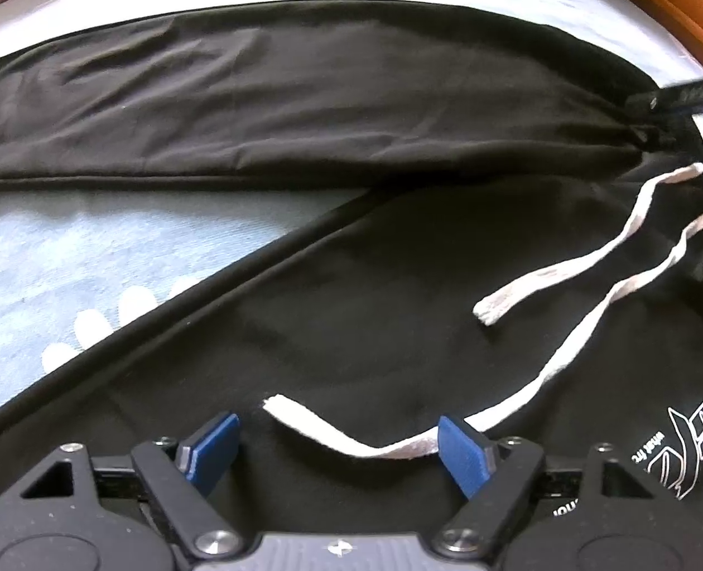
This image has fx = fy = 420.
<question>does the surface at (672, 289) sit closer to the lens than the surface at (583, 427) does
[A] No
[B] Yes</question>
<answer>A</answer>
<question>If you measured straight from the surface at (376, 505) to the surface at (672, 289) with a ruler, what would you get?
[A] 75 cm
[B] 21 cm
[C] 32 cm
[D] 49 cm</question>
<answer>B</answer>
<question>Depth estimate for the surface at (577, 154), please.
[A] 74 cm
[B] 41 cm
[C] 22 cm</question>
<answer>C</answer>
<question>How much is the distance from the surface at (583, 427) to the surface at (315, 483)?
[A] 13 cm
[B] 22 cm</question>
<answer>A</answer>
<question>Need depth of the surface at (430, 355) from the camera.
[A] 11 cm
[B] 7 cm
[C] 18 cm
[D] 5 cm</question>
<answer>C</answer>
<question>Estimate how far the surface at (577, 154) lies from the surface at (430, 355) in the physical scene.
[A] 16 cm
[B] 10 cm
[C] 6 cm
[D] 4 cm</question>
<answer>A</answer>
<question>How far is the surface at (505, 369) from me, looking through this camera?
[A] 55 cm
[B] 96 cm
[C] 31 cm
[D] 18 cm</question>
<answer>D</answer>
